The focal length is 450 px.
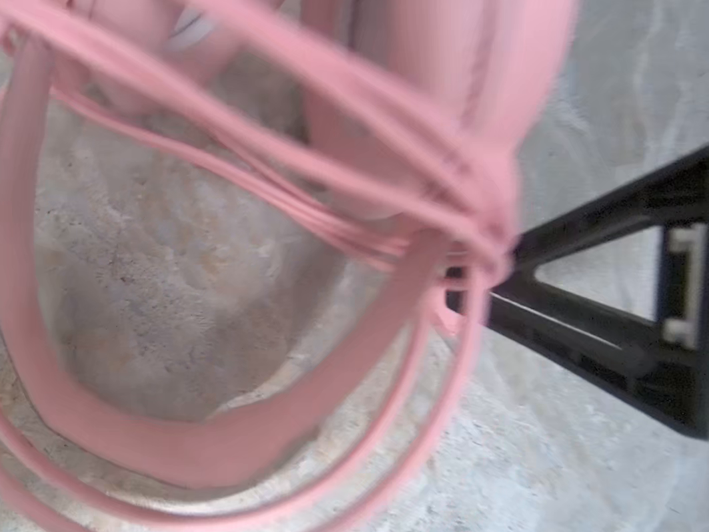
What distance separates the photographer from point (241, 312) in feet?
0.583

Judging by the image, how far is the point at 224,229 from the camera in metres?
0.182

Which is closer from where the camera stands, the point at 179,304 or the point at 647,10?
the point at 179,304

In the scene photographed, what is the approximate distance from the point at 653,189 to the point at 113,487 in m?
0.182

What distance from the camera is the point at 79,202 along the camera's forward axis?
0.157m

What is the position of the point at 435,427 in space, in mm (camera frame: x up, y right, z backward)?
(-65, 33, -199)

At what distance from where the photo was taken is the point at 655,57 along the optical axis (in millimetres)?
326

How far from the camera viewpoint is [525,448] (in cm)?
22.9

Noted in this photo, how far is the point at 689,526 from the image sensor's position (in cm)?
26.4

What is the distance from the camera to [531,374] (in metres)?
0.240

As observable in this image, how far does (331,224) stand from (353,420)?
0.260 ft

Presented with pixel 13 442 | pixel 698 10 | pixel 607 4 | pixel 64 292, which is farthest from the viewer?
pixel 698 10

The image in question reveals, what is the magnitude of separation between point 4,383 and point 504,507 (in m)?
0.217

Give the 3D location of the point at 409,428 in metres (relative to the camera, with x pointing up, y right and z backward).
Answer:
(-0.067, 0.023, -0.203)

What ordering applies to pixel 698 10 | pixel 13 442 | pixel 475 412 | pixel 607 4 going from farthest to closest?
pixel 698 10
pixel 607 4
pixel 475 412
pixel 13 442

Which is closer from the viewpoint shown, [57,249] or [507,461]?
[57,249]

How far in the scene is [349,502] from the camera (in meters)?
0.182

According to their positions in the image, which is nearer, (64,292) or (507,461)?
(64,292)

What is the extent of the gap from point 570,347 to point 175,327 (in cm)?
13.1

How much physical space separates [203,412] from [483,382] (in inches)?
5.16

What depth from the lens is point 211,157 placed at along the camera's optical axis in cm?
18.7

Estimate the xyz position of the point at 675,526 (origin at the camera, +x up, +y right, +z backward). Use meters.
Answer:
(-0.122, 0.153, -0.260)

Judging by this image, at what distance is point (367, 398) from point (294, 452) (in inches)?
1.54
